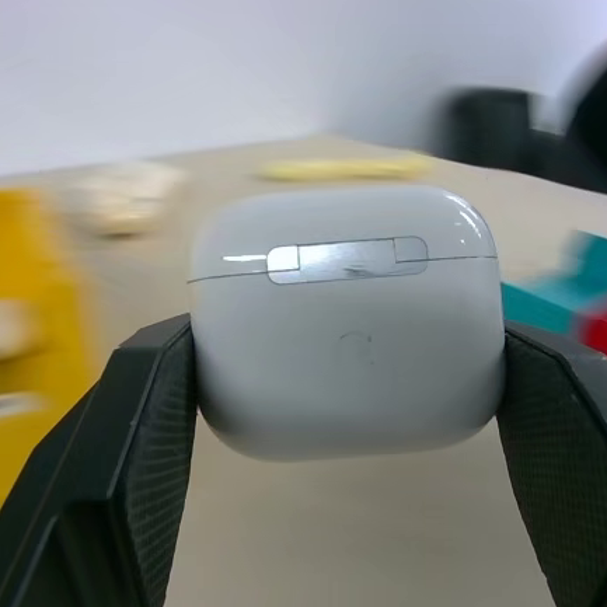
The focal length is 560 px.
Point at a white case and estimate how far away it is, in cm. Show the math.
Pixel: (346, 304)
Opposite edges: (194, 333), (500, 311)
Size in the image = √((500 - 194)² + (333 - 311)²) = 307 px
True size ≈ 5.0 cm
Distance = focal length · true size / size in the image = 560 · 5.0 / 307 = 9.1 cm
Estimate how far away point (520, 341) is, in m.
0.090
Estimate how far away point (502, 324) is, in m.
0.091
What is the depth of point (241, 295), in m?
0.089
